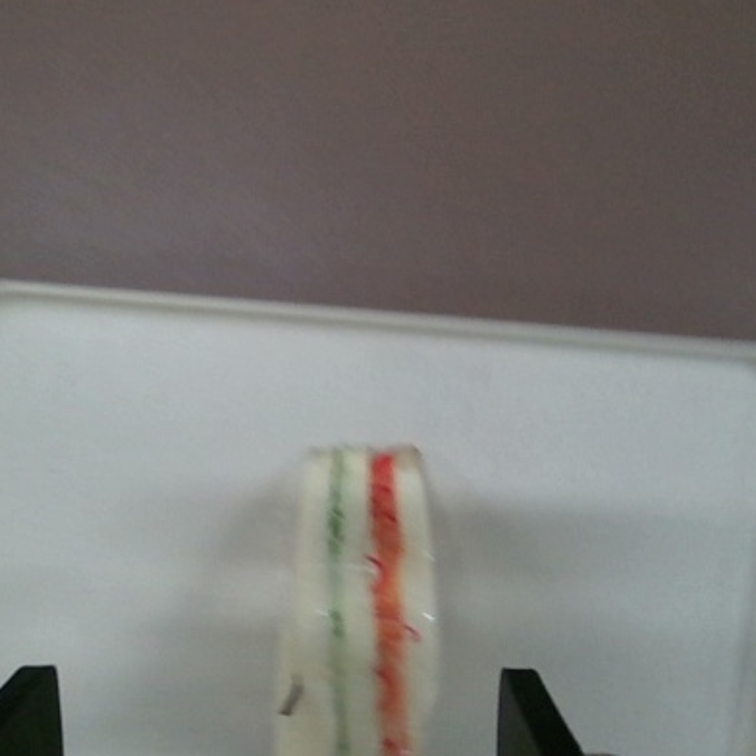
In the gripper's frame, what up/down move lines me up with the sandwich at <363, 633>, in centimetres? Down 3.5 centimetres
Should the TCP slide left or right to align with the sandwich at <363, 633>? Right
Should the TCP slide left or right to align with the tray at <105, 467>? Left
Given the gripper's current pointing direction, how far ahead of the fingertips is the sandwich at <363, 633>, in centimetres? 10.3 centimetres
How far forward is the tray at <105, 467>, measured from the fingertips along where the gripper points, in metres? 0.159 metres
